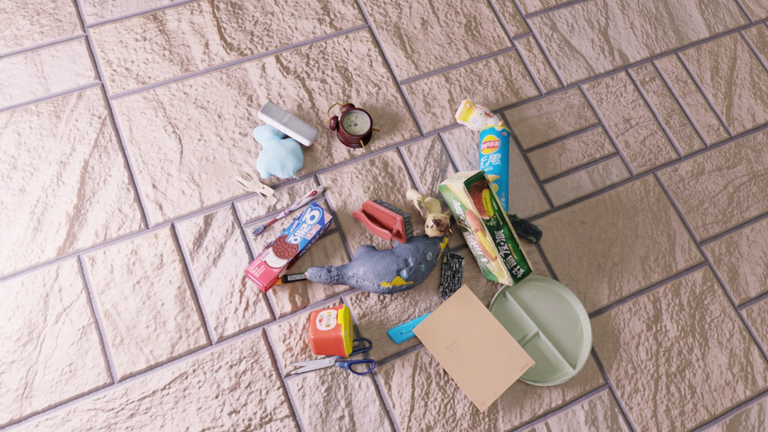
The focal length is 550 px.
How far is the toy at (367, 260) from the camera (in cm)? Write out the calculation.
Edges: (305, 276), (442, 253)
Real size across the view: about 28.8 cm
Apparent size = sqrt((442 - 305)^2 + (276 - 253)^2) = 139 px
Depth = focal length * real size / apparent size = 550 * 28.8 / 139 = 114.0 cm
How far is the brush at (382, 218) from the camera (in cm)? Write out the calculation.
Edges: (361, 208), (412, 235)
Real size across the view: about 12.2 cm
Apparent size = sqrt((412 - 361)^2 + (235 - 208)^2) = 58 px
Depth = focal length * real size / apparent size = 550 * 12.2 / 58 = 115.7 cm
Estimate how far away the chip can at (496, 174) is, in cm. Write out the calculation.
Edges: (505, 126), (503, 208)
Real size across the view: about 18.5 cm
Apparent size = sqrt((505 - 503)^2 + (208 - 126)^2) = 82 px
Depth = focal length * real size / apparent size = 550 * 18.5 / 82 = 124.1 cm
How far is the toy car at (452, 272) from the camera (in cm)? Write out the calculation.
Edges: (451, 251), (446, 299)
Real size across the view: about 10.3 cm
Apparent size = sqrt((451 - 446)^2 + (299 - 251)^2) = 48 px
Depth = focal length * real size / apparent size = 550 * 10.3 / 48 = 118.0 cm
